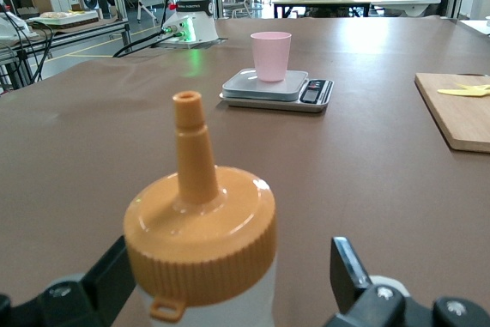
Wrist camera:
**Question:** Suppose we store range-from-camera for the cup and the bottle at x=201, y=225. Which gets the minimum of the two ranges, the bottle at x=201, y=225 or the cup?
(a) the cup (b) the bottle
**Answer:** (b)

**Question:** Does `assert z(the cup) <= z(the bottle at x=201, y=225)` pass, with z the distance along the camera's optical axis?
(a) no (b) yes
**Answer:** (a)

